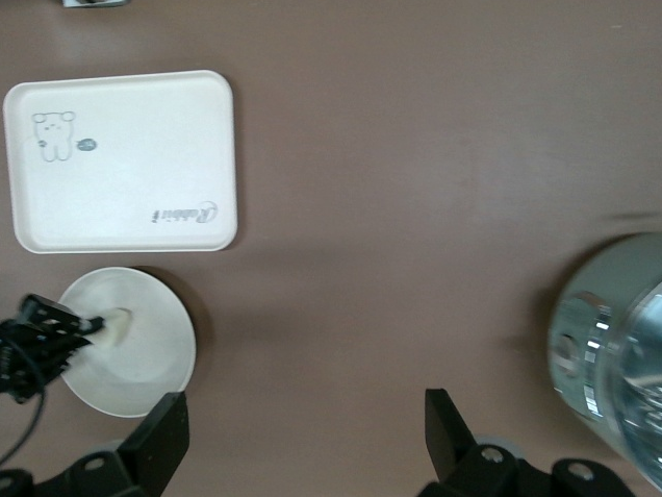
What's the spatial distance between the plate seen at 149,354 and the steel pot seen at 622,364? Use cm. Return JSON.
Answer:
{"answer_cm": 53.5}
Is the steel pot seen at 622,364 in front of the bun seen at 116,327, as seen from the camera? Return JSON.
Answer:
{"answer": true}
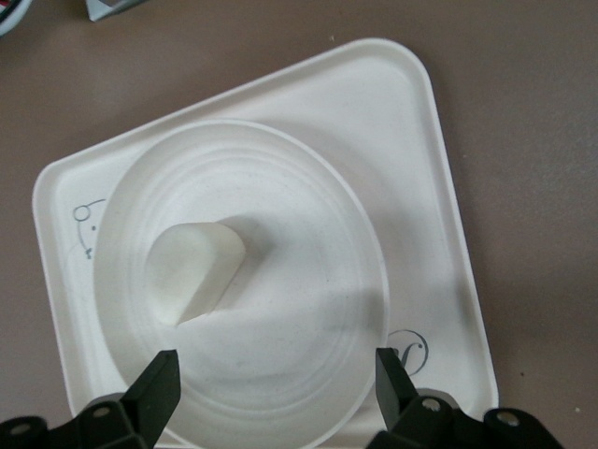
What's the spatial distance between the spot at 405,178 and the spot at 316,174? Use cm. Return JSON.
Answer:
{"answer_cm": 4.9}
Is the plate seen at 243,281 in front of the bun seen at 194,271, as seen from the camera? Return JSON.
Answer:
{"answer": false}
